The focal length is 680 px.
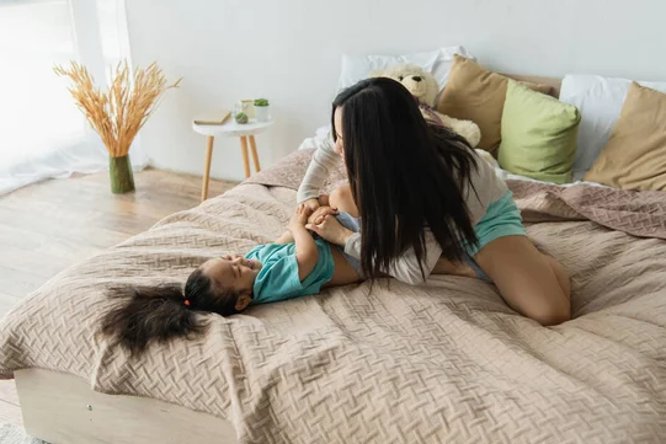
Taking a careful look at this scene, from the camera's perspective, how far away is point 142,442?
1.59 m

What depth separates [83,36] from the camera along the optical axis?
365cm

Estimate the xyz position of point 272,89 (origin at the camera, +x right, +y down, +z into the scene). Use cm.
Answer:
(-30, -65, 334)

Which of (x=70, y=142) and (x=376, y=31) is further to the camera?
(x=70, y=142)

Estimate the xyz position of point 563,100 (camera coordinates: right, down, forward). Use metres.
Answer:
(0.88, -0.47, 2.61)

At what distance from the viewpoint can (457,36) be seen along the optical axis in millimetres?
2875

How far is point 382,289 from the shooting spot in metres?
1.72

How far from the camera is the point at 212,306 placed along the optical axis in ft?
5.28

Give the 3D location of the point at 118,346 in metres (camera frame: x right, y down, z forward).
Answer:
(-0.47, 0.27, 1.49)

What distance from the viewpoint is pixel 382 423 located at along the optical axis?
1286 millimetres

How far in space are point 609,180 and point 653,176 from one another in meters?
0.14

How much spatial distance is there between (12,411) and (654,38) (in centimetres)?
253

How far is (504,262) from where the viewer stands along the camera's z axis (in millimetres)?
1667

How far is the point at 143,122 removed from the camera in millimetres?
3524

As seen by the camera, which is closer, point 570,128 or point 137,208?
point 570,128

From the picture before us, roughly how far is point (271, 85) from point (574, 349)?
2256mm

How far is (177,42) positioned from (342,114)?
2221mm

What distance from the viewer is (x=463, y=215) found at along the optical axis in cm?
153

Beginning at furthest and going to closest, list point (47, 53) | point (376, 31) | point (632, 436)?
point (47, 53) > point (376, 31) > point (632, 436)

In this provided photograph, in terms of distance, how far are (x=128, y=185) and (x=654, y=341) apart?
2.74 meters

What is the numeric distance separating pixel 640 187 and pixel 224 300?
1.51 m

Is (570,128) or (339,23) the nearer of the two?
(570,128)

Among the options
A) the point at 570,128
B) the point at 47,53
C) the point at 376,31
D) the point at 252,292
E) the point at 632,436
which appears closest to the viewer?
the point at 632,436
